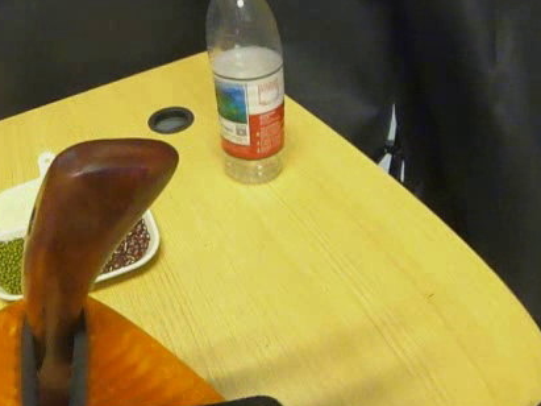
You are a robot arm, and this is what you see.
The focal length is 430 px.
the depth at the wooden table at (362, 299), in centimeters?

It's 30 centimeters away.

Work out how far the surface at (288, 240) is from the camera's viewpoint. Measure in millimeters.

That's 340 millimeters.

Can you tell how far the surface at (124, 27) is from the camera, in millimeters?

That's 515 millimeters.

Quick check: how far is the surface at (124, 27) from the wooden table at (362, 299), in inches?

Somewhere around 19 inches.

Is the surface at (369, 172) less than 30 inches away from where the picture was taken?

Yes

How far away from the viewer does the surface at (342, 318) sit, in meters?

I'd estimate 0.29 meters.

